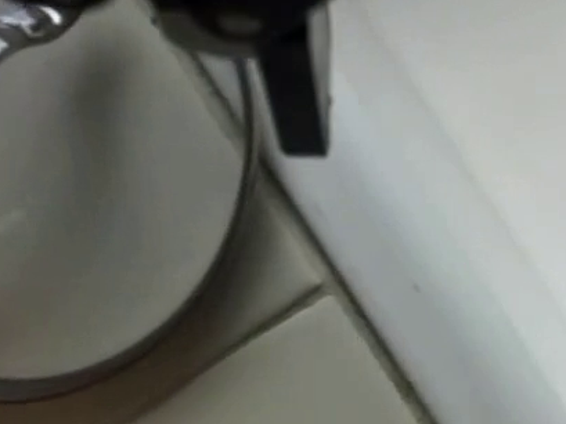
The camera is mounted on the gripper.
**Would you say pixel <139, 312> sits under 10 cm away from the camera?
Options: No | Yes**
No

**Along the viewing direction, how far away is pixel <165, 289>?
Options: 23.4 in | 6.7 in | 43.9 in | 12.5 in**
12.5 in

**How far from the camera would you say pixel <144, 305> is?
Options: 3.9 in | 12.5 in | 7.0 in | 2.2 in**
12.5 in

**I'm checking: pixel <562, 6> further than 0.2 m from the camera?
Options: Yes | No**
Yes

